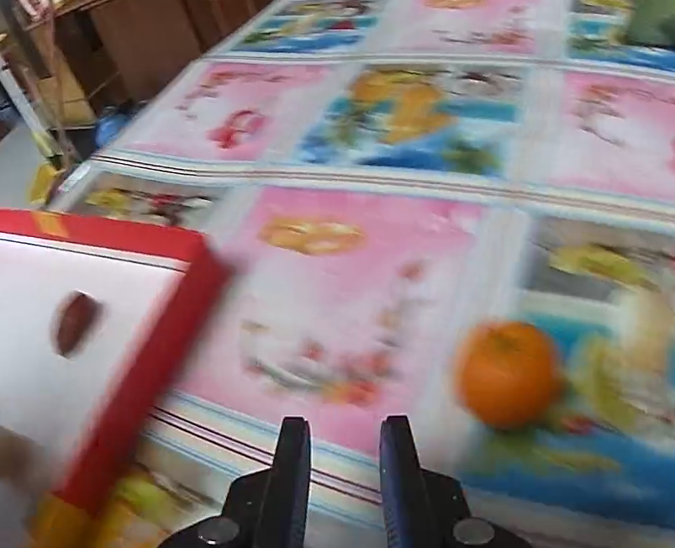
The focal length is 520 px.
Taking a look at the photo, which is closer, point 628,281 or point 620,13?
point 628,281

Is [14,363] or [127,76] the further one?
[127,76]

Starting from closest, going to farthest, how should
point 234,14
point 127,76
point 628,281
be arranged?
point 628,281, point 234,14, point 127,76

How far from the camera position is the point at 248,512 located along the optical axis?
83 millimetres

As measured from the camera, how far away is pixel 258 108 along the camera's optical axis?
0.362 meters

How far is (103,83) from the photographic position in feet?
6.299

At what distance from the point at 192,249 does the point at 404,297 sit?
0.299ft

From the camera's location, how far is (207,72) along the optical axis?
416 mm

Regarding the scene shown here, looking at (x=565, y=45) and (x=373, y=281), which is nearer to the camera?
(x=373, y=281)

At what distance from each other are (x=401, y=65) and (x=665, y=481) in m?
0.316

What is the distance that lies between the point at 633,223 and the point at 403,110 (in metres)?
0.159

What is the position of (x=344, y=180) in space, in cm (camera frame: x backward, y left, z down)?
(-27.4, -0.4, -5.0)

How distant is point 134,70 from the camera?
5.107ft

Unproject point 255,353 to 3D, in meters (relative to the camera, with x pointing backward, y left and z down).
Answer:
(-0.211, 0.034, 0.033)

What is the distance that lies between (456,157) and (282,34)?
0.877 feet

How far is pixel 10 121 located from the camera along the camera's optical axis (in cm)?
319.4

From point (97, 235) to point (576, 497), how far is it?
25.5 cm

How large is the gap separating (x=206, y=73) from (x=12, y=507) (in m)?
0.365

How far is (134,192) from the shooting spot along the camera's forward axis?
32.2 centimetres

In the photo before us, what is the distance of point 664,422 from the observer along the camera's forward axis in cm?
14.4

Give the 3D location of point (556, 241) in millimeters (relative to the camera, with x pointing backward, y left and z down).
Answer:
(-208, -94, -15)

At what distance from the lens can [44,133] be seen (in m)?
2.072

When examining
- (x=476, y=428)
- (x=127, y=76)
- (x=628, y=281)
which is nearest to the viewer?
(x=476, y=428)
